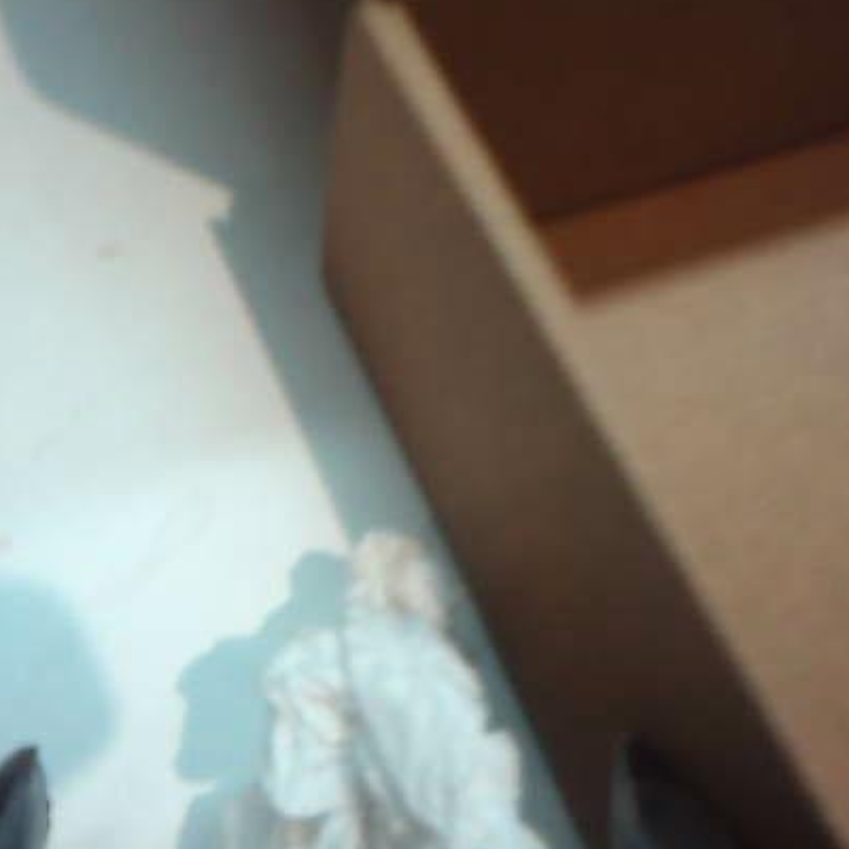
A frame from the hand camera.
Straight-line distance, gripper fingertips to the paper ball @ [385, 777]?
0.8 cm
